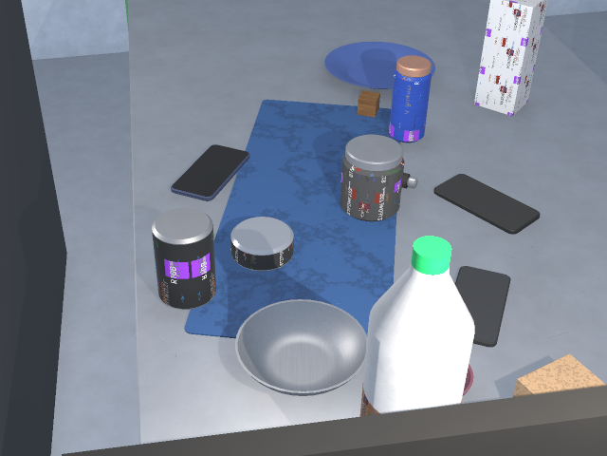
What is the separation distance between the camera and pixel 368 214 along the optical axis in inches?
47.02

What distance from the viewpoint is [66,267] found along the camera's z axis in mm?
2401

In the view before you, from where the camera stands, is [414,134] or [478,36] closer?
[414,134]

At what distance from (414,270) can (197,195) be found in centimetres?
64.4

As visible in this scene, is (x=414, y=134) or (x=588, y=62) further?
(x=588, y=62)

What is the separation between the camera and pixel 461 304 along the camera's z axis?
0.672 meters

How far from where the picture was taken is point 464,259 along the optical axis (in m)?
1.144

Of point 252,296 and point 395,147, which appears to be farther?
point 395,147

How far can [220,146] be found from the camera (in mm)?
1356

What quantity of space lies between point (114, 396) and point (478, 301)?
1.205m

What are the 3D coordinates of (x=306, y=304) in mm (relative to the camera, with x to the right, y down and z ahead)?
(4, 93, 1009)

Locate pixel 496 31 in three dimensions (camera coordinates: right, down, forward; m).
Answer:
(0.331, -0.336, 1.425)

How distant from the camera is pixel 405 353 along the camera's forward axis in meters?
0.661

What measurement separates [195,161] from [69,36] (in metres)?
2.437

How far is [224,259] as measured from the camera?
1.129 metres

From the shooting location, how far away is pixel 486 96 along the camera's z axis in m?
1.496

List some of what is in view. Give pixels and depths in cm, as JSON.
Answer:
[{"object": "can", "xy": [262, 243], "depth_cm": 110.2}]

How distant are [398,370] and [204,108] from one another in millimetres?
910
